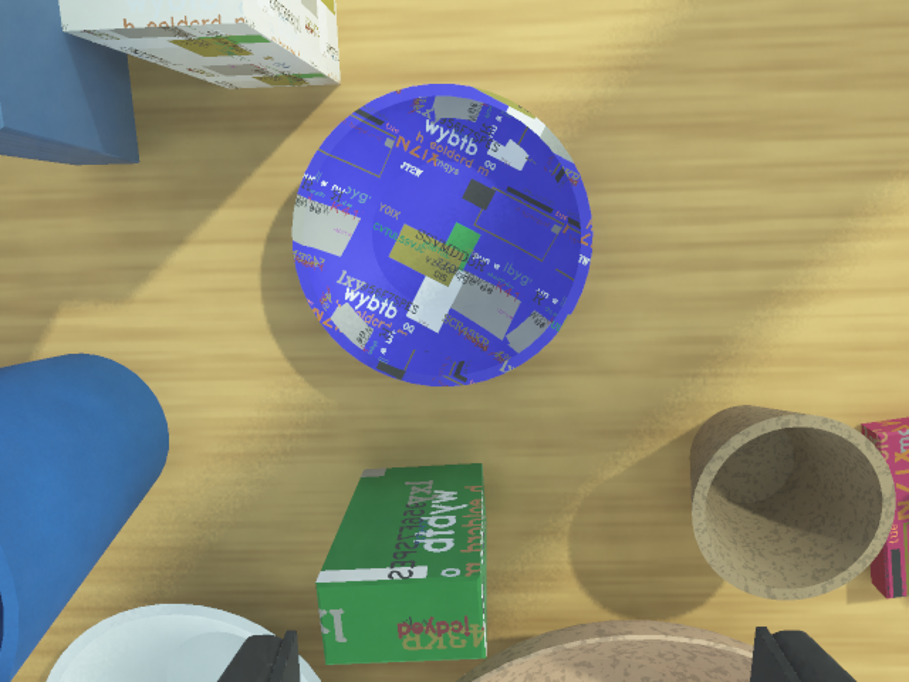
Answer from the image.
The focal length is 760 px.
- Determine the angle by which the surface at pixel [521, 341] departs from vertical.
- about 33°
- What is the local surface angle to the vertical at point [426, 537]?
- about 0°
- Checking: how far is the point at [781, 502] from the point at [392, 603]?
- about 12.6 centimetres
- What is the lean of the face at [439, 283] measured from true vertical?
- about 90°
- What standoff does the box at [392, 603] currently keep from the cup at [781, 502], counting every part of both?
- about 5.5 centimetres
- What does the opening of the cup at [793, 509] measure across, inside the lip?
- about 4.5 centimetres
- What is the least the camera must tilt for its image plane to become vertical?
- about 78°
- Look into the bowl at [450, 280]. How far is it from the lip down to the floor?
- about 1.7 centimetres
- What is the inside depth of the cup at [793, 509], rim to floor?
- about 3.5 centimetres
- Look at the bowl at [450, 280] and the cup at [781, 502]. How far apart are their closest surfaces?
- about 5.1 centimetres
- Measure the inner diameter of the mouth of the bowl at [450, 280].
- about 7.5 centimetres
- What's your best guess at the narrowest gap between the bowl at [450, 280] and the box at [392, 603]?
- about 3.1 centimetres
